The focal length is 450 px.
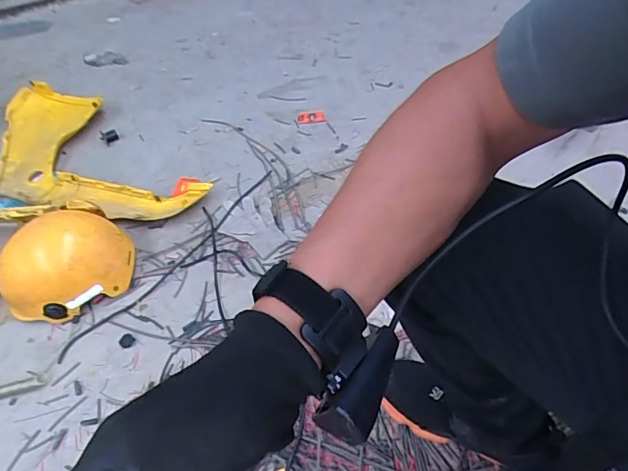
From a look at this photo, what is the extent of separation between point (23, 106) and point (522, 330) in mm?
1623

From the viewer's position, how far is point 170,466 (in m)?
0.191

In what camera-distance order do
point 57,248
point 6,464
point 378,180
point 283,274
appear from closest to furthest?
point 283,274, point 378,180, point 6,464, point 57,248

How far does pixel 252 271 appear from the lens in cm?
92.5

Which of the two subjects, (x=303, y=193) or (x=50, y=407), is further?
(x=303, y=193)

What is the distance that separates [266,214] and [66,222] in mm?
396

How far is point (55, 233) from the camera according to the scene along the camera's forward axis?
2.858 feet

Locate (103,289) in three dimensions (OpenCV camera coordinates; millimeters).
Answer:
(-409, 105, 888)

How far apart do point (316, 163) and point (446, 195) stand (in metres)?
0.868

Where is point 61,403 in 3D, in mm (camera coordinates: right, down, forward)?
(-431, 288, 777)

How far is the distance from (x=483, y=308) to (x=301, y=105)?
108.1cm

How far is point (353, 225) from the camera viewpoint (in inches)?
10.17

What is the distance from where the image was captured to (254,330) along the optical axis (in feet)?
0.724

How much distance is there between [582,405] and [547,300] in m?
0.094

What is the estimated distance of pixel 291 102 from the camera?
135.5 cm

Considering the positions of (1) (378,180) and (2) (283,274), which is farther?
(1) (378,180)

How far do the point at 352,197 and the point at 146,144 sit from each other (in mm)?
1146

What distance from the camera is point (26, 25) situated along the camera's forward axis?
2.125 metres

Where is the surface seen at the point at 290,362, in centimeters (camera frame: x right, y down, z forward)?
(-1.1, 6.3, 21.9)

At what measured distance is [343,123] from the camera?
125.2cm

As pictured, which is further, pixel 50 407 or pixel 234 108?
pixel 234 108

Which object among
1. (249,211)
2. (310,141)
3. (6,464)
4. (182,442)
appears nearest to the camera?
(182,442)

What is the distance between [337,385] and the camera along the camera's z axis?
253 millimetres
